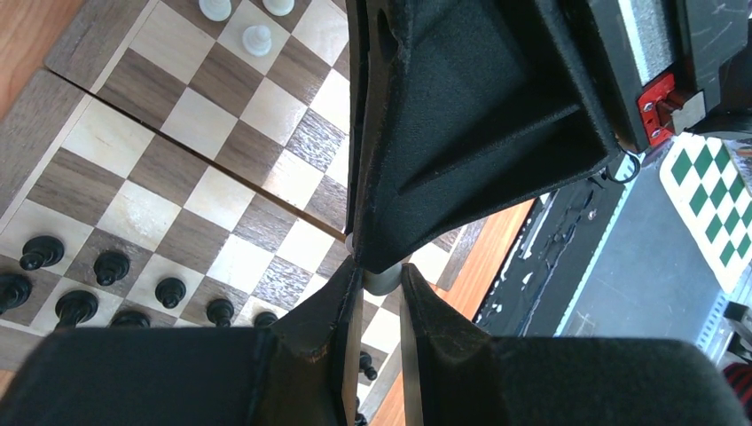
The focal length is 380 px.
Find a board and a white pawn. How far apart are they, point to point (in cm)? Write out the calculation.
Board: at (701, 177), depth: about 51.8 cm
White pawn: at (257, 35), depth: about 21.5 cm
Offset across the image: about 50.9 cm
Depth offset = 51.8 - 21.5 = 30.3 cm
Total distance = sqrt(offset across the image^2 + depth offset^2) = sqrt(50.9^2 + 30.3^2) = 59.2 cm
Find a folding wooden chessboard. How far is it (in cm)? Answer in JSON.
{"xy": [178, 145], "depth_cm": 21.0}
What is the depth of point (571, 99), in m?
0.084
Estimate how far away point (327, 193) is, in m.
0.254
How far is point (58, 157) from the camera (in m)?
0.186
